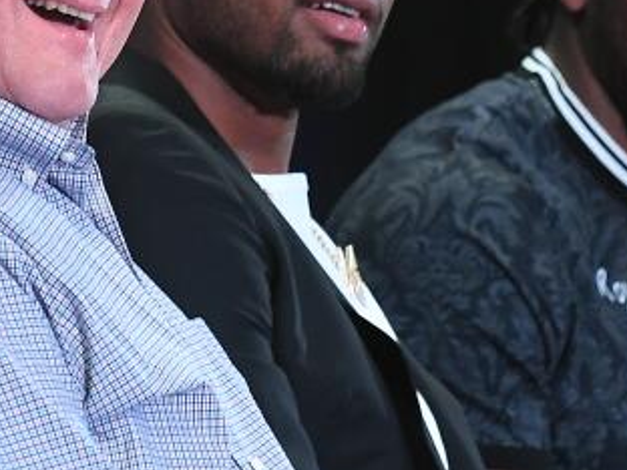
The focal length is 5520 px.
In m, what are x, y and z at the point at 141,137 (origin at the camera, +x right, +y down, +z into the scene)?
(-0.14, -0.08, 4.51)

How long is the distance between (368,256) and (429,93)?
4899 mm

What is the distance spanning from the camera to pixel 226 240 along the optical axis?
4.41 m

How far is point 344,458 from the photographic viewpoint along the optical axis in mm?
4567

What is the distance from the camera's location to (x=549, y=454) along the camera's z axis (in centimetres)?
531

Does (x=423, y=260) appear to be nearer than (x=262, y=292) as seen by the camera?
No

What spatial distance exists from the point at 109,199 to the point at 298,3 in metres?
0.85

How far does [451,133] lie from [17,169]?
1.66 metres

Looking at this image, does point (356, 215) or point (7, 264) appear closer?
point (7, 264)

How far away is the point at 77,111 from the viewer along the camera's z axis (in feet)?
13.6

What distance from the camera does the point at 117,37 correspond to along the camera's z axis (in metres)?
4.35

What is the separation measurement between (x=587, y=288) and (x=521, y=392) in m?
0.19

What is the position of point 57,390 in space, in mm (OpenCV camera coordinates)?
(-171, 104, 3689)

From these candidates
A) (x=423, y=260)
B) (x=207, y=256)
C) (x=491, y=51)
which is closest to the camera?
(x=207, y=256)

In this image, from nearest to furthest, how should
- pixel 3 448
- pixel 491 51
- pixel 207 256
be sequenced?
pixel 3 448 → pixel 207 256 → pixel 491 51

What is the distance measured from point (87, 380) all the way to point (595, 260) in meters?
1.80

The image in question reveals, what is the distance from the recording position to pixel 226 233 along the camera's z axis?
442cm

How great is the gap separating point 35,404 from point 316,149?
6458 millimetres

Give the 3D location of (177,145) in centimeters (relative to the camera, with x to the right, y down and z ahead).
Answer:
(-11, -7, 452)

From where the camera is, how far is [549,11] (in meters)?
6.31

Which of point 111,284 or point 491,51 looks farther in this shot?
point 491,51

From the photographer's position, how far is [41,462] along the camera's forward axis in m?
3.57

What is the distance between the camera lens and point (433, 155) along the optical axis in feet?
18.1
